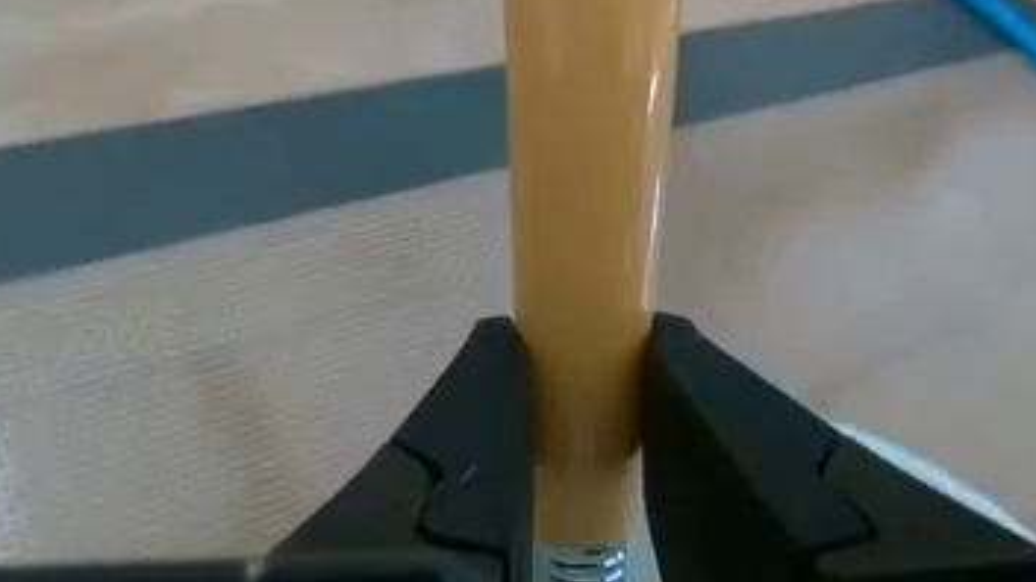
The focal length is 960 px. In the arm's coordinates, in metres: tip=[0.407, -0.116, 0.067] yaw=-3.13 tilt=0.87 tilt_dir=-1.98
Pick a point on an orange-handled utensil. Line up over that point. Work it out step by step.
Orange-handled utensil: at (590, 30)
Spot straight below the gripper: (575, 352)
Offset right in the picture ≈ -0.018 m
Offset up in the picture ≈ 0.017 m
Picture right, in the arm's axes = (cos(yaw), sin(yaw)) = (cos(-3.13), sin(-3.13)) = (-1.000, -0.012)
Picture up, in the arm's axes = (-sin(yaw), cos(yaw)) = (0.012, -1.000)
Move = offset right * picture right + offset up * picture up = -0.018 * (-1.000, -0.012) + 0.017 * (0.012, -1.000) = (0.018, -0.017) m
Goal = tip + move = (0.407, -0.116) + (0.018, -0.017) = (0.425, -0.133) m
Length of the move = sqrt(0.018^2 + (-0.017)^2) = 0.025 m
Already lined up (within 0.02 m)? 0.025 >= 0.02, so no
